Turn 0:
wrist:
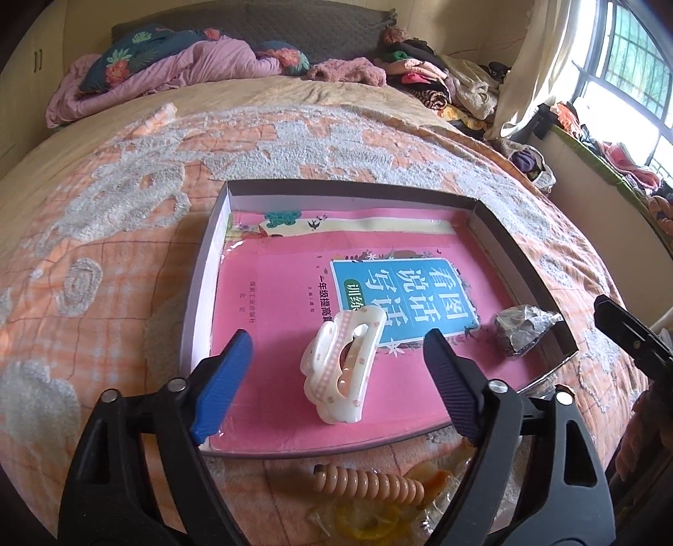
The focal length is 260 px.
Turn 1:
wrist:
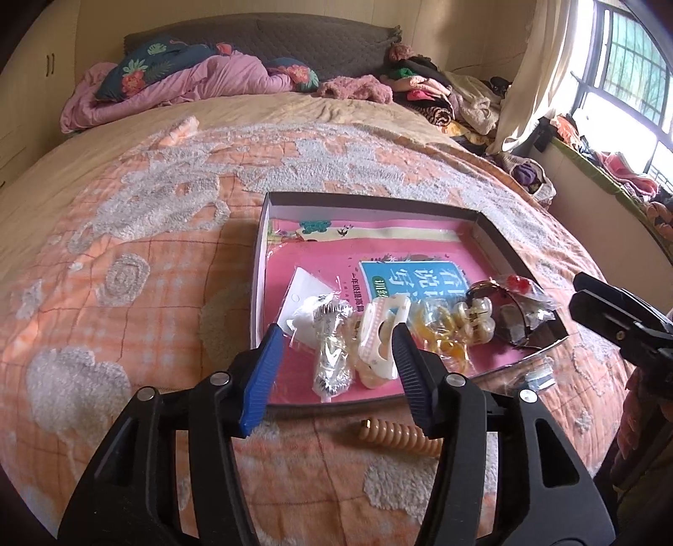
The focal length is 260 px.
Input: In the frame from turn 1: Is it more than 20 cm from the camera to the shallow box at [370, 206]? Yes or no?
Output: Yes.
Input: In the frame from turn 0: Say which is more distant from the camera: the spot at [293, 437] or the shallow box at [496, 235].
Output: shallow box at [496, 235]
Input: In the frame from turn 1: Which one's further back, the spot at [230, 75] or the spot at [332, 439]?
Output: spot at [230, 75]
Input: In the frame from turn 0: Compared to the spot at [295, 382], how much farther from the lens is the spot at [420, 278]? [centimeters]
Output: 7.3
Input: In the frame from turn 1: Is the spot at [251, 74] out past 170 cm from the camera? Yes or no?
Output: No.
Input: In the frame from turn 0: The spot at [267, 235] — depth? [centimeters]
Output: 23.3
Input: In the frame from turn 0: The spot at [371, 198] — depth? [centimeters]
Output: 27.1
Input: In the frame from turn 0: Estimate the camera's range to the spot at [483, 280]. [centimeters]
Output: 24.0
